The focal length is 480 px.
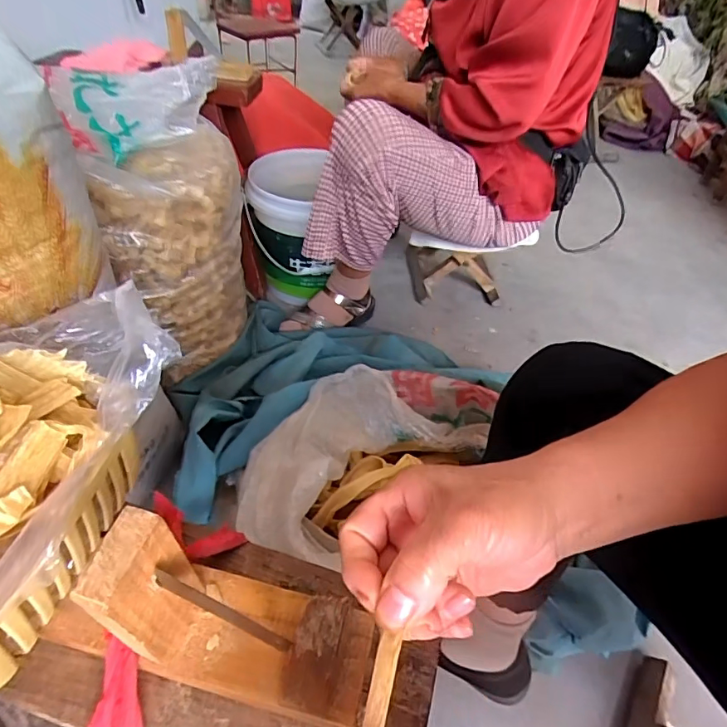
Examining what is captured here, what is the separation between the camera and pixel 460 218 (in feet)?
2.852

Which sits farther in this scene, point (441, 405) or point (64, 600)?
point (441, 405)

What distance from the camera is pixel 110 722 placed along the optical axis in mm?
260

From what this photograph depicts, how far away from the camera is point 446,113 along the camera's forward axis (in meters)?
0.787

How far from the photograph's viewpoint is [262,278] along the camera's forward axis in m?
1.063

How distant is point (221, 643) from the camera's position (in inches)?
10.92

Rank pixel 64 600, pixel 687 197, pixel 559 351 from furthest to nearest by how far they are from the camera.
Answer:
pixel 687 197, pixel 559 351, pixel 64 600

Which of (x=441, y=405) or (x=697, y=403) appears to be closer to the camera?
(x=697, y=403)

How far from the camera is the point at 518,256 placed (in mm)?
1265

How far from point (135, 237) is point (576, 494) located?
64.0cm

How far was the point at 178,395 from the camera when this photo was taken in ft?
2.664

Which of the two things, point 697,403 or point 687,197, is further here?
point 687,197

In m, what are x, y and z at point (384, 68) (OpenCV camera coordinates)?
(0.038, -0.535, 0.875)

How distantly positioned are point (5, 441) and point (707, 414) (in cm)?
38.9

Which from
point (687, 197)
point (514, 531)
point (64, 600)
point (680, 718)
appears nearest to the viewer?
point (514, 531)

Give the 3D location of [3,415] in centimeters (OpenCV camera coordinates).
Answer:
(-19.3, 2.8, 25.9)

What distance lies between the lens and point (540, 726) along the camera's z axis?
0.570 metres

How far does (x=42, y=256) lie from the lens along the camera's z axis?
0.433 meters

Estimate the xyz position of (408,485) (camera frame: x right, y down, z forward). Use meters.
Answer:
(0.023, 0.062, 0.246)

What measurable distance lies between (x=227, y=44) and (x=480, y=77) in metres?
2.178

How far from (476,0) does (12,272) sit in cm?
77.6

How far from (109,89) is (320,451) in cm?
58.3

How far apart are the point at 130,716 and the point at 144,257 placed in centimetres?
57.4
